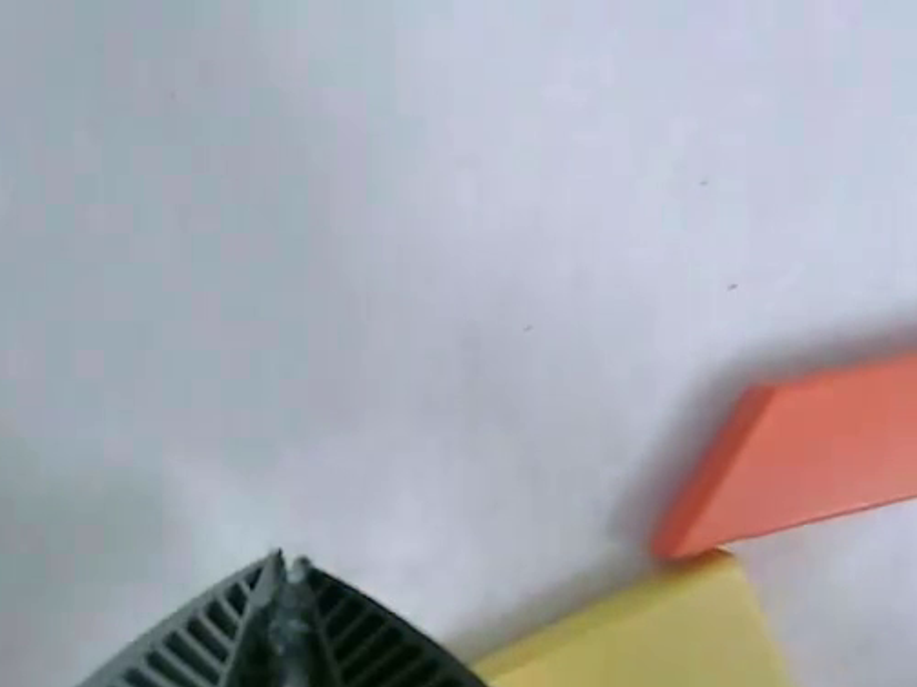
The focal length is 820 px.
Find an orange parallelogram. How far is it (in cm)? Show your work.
Position in the image: (813, 454)
Edges: (767, 379), (805, 523)
Apparent size = sqrt((805 - 767)**2 + (523 - 379)**2) = 149 px
Physical size ~ 2.5 cm
Distance from the camera = focal length * physical size / apparent size = 820 * 2.5 / 149 = 13.8 cm
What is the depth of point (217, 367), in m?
0.143
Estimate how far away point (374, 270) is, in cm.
14.3
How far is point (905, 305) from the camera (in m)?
0.149
